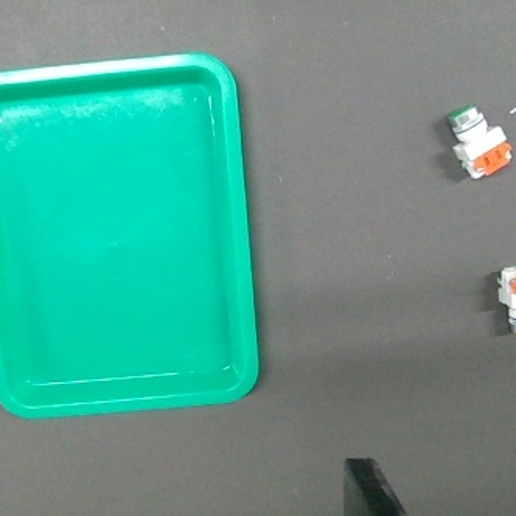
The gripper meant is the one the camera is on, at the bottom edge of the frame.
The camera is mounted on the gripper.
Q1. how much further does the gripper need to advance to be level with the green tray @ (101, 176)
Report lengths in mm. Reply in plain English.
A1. 423 millimeters along the approach axis.

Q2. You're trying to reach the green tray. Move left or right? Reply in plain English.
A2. Pretty sure it's left.

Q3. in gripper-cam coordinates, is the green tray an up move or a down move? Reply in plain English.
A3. Up.

